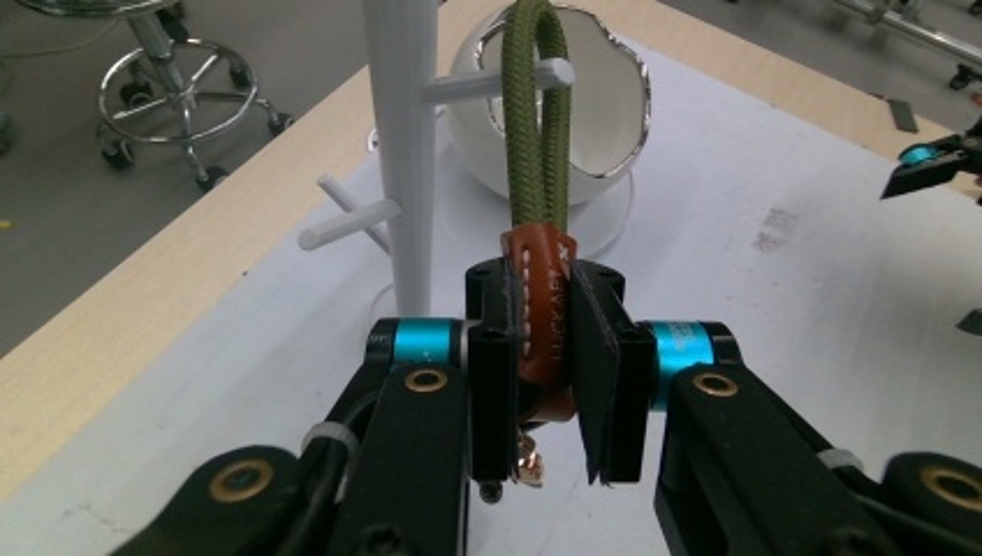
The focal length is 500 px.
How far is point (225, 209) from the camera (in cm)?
36.8
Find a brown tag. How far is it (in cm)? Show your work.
Pixel: (536, 246)
Edges: (538, 223), (538, 420)
Span in pixels = 420 − 223 = 197 px
Actual span ≈ 4.4 cm
Depth = focal length × actual span ÷ span in pixels = 500 × 4.4 ÷ 197 = 11.2 cm
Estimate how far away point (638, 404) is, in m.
0.078
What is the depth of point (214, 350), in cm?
29.5
